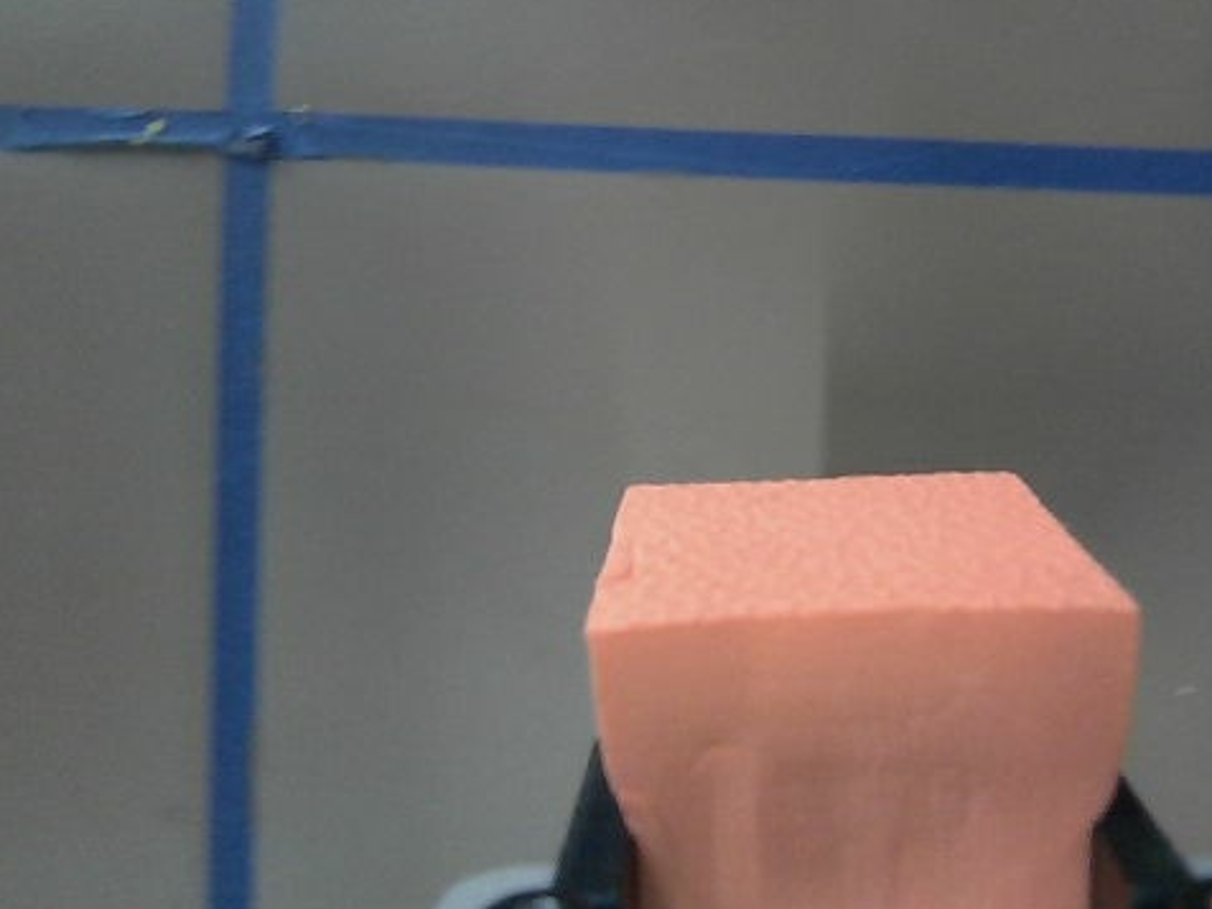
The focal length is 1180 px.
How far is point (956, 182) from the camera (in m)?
0.25
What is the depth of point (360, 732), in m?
0.25
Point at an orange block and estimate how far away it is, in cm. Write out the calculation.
Location: (866, 681)
Edge pixels: (599, 726), (1126, 726)
Apparent size = 1126 - 599 = 527 px
Actual size ~ 5.9 cm
Distance from the camera = focal length * actual size / apparent size = 1180 * 5.9 / 527 = 13.2 cm
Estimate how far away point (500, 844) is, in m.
0.25
